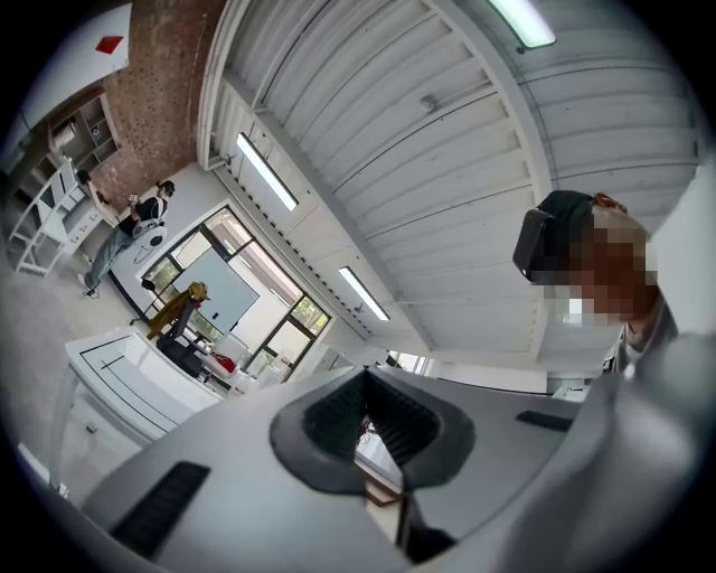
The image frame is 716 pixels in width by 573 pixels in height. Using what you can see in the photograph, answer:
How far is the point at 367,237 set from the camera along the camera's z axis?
84.28 inches

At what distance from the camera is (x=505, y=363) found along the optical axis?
2211mm

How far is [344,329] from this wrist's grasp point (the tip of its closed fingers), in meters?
4.274

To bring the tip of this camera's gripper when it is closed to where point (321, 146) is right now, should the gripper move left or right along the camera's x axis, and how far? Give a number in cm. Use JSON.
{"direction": "left", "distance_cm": 41.9}

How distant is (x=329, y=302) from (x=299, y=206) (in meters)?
2.259

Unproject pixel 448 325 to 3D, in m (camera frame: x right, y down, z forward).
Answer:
(1.469, 0.664, 2.628)

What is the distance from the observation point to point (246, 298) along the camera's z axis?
2485 mm

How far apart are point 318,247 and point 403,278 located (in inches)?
60.80

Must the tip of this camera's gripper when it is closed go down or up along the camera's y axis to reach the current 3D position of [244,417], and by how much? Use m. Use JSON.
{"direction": "down", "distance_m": 0.022}

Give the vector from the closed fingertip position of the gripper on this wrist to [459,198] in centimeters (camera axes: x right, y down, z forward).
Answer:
(84.6, -81.2, 114.2)

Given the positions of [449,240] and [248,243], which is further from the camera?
[248,243]

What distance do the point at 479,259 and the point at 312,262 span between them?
2.859 m

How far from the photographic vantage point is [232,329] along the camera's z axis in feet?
7.470

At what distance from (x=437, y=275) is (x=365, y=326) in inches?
114.64

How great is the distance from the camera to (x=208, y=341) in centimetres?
167.9

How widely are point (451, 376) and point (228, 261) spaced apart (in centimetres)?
897.7

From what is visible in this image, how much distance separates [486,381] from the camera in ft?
18.045

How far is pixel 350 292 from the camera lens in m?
3.504

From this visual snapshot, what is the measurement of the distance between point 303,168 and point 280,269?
2.464 meters

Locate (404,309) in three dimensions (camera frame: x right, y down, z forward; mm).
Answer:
(696, 379, 2637)

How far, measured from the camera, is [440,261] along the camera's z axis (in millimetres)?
1846

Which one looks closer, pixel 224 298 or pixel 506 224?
pixel 506 224

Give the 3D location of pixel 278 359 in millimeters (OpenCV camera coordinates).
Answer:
(-1488, 1333, 2720)

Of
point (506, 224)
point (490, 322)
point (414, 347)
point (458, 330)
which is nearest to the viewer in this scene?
point (506, 224)

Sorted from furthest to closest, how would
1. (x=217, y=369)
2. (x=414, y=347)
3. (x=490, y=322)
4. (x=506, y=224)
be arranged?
(x=414, y=347) > (x=490, y=322) > (x=217, y=369) > (x=506, y=224)

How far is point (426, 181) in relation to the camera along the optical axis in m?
1.292

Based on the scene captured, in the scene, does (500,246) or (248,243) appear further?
(248,243)
